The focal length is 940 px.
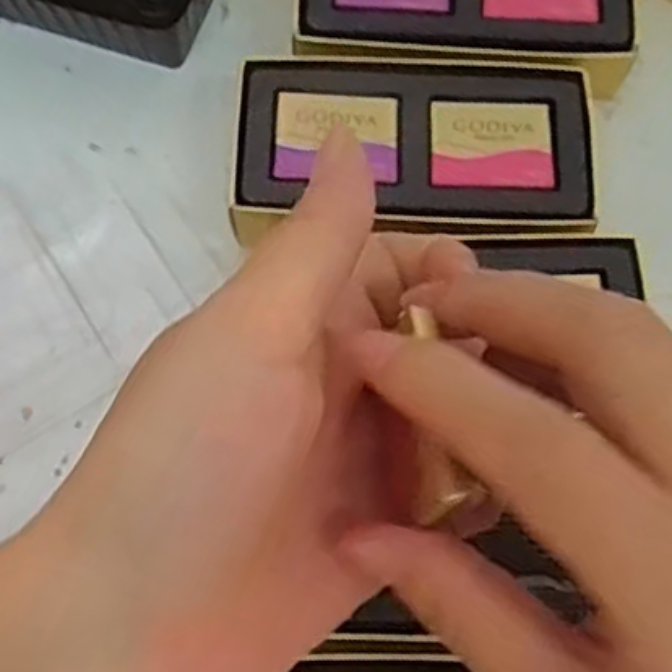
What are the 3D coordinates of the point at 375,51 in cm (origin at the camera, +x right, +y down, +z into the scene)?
(1.3, -9.5, 31.0)

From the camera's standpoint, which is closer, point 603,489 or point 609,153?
point 603,489

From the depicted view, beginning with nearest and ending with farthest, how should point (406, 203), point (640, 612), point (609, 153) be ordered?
1. point (640, 612)
2. point (406, 203)
3. point (609, 153)

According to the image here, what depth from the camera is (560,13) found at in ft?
1.037

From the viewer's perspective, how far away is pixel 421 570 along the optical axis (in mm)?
182

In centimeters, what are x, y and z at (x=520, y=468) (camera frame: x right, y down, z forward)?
(3.0, 2.2, 15.6)

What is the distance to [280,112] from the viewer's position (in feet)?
0.987

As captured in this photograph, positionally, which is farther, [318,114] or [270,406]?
[318,114]

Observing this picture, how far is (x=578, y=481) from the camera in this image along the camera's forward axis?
15.5 cm

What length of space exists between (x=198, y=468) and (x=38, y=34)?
0.802 ft

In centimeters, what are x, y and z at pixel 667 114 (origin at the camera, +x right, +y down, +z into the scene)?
(12.0, -8.0, 33.8)

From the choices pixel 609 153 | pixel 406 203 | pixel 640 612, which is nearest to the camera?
pixel 640 612

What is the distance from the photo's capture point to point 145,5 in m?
0.310

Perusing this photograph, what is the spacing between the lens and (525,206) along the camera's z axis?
29.4 centimetres

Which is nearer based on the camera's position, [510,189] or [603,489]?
[603,489]

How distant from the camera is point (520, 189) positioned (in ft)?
0.970

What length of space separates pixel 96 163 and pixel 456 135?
12.5 cm

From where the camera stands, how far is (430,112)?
0.994 feet

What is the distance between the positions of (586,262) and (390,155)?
0.070 meters

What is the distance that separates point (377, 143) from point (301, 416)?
0.150m

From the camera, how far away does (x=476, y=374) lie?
0.524 ft

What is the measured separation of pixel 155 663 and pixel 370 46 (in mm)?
217

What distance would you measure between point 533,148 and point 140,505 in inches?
7.61
